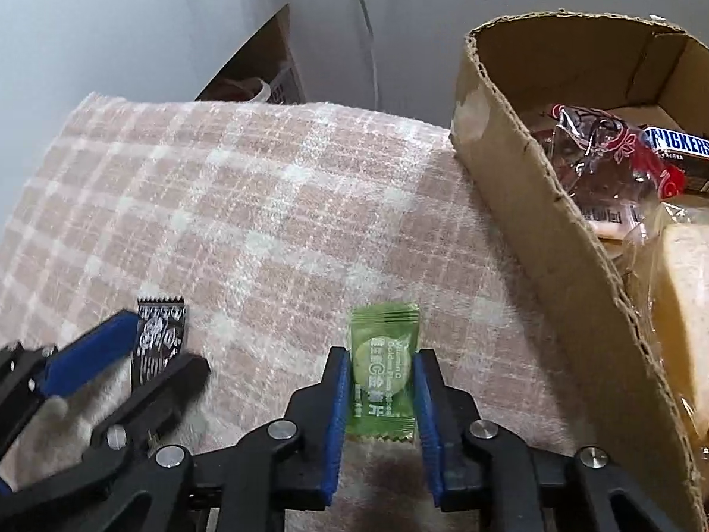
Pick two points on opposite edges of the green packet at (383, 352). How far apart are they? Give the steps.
Real size: about 4.5 cm
Edges: (380, 438), (385, 303)
Size in pixels = sqrt((385 - 380)^2 + (438 - 303)^2) = 135 px
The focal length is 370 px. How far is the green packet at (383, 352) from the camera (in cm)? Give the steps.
Distance from the camera = focal length * real size / size in pixels = 370 * 4.5 / 135 = 12.3 cm
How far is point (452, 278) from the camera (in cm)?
13.1
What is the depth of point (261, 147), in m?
0.162
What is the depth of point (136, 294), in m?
0.138
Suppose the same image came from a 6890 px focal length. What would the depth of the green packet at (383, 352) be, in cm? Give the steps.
Distance from the camera = focal length * real size / size in pixels = 6890 * 4.5 / 135 = 229.7 cm
